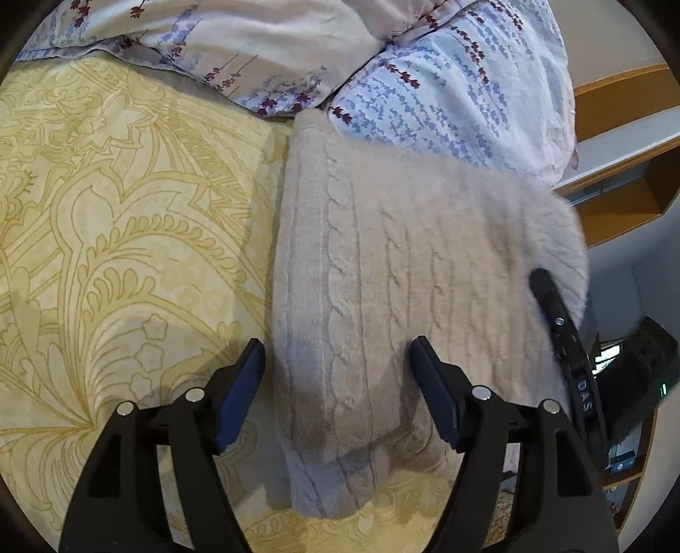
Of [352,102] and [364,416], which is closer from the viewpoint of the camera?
[364,416]

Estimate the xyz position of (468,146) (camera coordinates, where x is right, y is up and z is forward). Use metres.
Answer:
(0.131, 0.134, 0.217)

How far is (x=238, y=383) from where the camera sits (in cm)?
8.3

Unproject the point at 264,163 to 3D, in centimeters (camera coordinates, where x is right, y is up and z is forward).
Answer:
(-5.0, 7.8, 16.0)

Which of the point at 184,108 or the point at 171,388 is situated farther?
the point at 184,108

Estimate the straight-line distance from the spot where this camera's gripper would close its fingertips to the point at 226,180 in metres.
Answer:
0.112

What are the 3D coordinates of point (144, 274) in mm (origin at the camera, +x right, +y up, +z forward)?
(-83, 2, 90)

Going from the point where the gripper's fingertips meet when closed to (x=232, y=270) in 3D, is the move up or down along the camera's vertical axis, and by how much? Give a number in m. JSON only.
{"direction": "up", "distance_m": 0.039}

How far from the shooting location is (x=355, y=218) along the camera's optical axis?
13.7 cm

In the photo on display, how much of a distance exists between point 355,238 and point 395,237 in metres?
0.028

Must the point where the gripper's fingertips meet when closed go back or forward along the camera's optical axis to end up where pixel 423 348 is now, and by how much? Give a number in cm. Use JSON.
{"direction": "back", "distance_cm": 2.0}

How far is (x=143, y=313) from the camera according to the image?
8.6 centimetres

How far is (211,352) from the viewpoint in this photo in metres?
0.104

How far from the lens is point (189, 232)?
0.111 meters

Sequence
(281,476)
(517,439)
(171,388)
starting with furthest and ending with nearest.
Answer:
(281,476) → (171,388) → (517,439)

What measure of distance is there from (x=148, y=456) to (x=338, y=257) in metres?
0.116

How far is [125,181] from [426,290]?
0.554ft

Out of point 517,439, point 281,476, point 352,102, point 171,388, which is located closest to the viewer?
point 517,439

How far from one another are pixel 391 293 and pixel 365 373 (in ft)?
0.141

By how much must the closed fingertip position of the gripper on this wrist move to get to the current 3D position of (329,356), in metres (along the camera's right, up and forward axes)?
(-0.004, 0.003, -0.026)

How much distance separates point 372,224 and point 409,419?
0.103m

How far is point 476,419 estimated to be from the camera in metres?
0.068

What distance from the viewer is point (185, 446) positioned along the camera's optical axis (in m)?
0.052

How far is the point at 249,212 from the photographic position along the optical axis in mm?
142

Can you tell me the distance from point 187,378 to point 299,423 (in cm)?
5.2

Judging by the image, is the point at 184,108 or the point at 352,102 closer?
the point at 184,108

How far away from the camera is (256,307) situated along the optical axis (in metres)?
0.131
